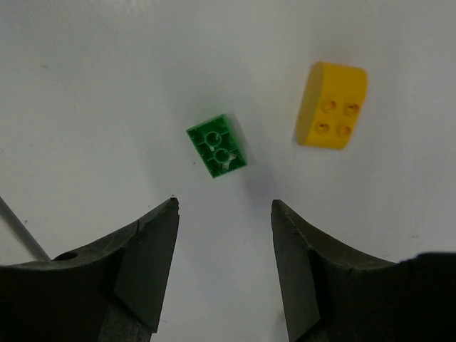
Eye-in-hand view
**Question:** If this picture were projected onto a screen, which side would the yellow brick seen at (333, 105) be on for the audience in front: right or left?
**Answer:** right

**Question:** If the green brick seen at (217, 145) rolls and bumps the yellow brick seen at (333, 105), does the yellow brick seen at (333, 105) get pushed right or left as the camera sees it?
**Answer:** right

